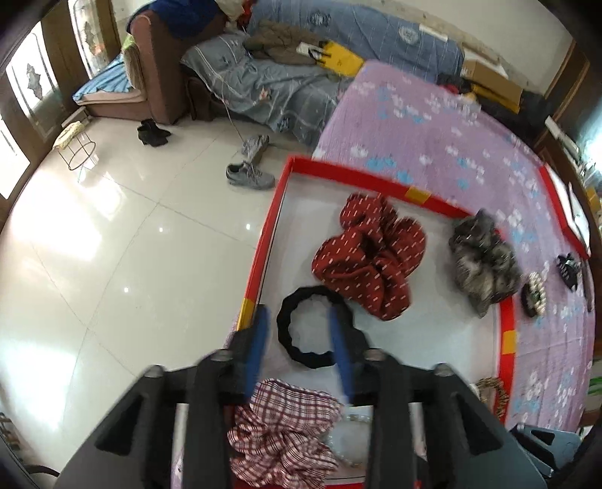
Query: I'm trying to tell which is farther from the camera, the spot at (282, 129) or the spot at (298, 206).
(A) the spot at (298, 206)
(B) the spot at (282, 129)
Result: B
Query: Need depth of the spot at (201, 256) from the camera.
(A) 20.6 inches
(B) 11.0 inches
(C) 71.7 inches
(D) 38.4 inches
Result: D
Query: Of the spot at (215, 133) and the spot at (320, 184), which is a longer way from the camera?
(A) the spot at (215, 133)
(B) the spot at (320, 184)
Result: A
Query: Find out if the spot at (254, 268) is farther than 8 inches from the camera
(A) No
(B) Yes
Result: A
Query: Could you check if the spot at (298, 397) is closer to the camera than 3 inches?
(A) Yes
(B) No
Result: B
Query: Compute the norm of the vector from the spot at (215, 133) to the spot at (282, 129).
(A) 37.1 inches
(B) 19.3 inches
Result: B
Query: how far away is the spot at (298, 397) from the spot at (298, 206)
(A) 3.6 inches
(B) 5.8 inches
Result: B
